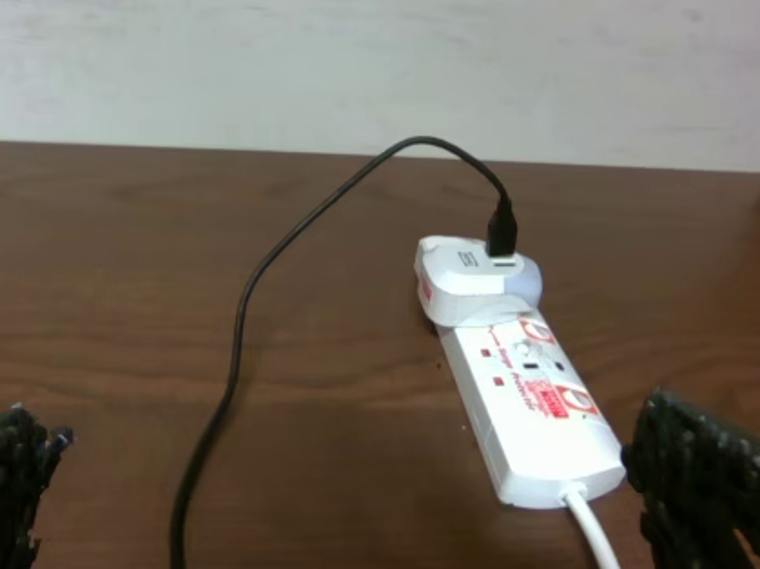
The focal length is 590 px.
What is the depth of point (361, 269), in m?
0.45
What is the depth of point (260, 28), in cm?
56.2
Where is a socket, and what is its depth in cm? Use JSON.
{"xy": [530, 412], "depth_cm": 29.8}
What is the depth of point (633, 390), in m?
0.35
